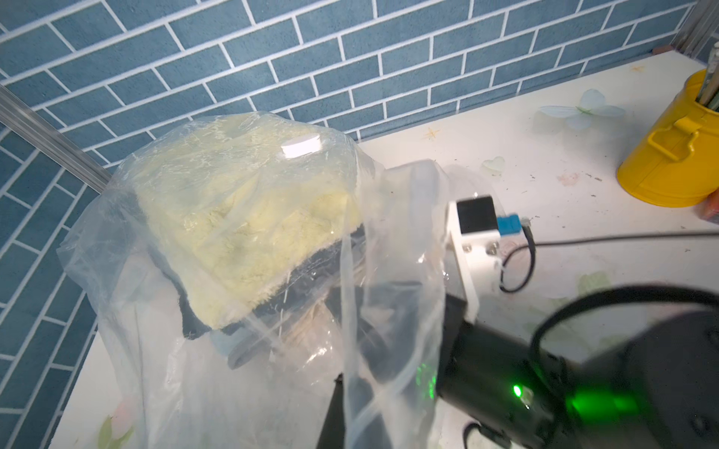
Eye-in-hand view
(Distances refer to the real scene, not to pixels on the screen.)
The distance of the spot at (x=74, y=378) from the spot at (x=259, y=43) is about 61 cm.
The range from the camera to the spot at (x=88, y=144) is 49 cm.
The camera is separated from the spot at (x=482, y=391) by 15 cm.
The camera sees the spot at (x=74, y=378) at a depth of 43 cm.
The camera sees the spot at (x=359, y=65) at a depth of 44 cm.
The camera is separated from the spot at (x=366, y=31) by 40 cm.
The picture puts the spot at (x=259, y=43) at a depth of 40 cm.
